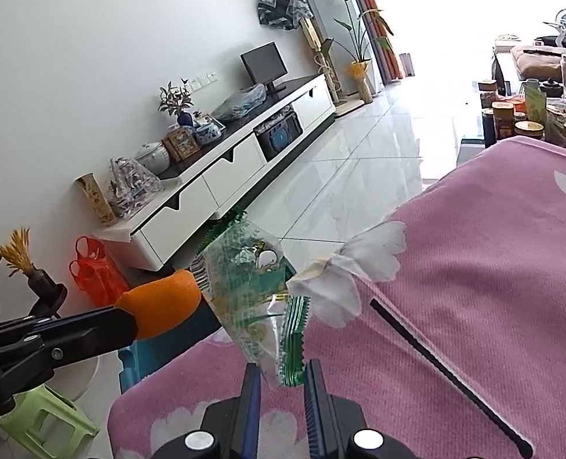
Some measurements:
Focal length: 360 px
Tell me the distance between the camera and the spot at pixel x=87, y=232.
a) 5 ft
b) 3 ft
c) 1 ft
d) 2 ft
a
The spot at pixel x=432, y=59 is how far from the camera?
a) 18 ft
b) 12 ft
b
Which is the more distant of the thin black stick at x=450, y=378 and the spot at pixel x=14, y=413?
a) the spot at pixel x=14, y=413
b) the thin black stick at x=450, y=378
a
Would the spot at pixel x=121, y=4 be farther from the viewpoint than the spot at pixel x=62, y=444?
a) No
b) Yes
b
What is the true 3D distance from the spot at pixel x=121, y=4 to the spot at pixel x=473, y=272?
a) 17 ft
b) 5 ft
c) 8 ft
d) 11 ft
c
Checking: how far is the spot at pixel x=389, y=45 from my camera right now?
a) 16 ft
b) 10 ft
b
